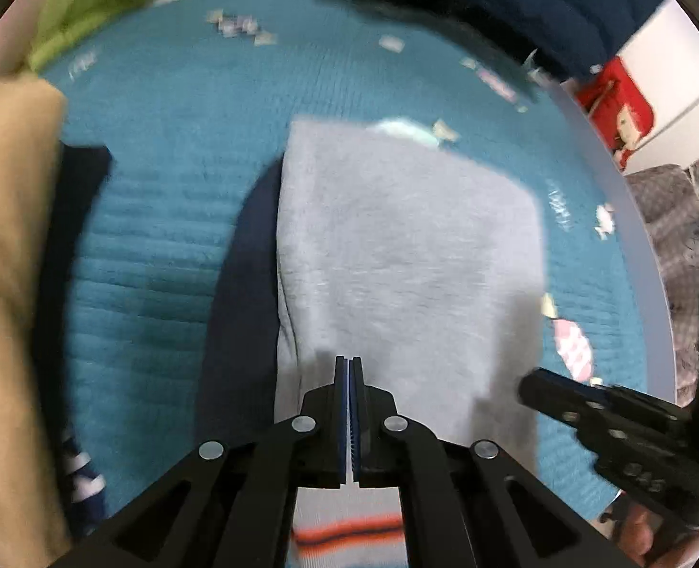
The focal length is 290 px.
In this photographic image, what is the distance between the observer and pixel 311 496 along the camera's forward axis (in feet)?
0.46

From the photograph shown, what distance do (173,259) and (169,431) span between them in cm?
10.7

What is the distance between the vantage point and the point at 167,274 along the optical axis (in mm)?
159

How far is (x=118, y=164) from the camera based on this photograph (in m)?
0.17

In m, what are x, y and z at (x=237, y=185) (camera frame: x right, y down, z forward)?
(-0.081, -0.072, 0.195)

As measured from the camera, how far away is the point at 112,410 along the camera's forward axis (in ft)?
0.39

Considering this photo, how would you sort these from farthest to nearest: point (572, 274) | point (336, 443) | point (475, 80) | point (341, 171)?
point (475, 80)
point (572, 274)
point (341, 171)
point (336, 443)

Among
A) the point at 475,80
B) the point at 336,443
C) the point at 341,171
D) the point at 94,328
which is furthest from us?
the point at 475,80

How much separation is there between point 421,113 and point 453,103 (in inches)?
3.78

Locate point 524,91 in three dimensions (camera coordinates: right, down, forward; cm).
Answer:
(43.8, -48.4, 51.4)

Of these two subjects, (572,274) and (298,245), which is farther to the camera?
(572,274)

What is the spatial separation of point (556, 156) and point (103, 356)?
69.8 cm

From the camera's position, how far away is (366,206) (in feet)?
0.64

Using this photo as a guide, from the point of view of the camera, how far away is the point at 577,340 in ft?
0.86

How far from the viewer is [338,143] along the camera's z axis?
20.4 cm

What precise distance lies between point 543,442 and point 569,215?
34.1 cm

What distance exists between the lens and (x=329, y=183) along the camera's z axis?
0.19 meters

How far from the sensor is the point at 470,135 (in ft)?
1.07

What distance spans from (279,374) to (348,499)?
93mm

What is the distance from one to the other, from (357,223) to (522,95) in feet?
2.12

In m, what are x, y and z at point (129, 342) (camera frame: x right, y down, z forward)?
(-0.133, 0.035, 0.137)

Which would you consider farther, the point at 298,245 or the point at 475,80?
the point at 475,80
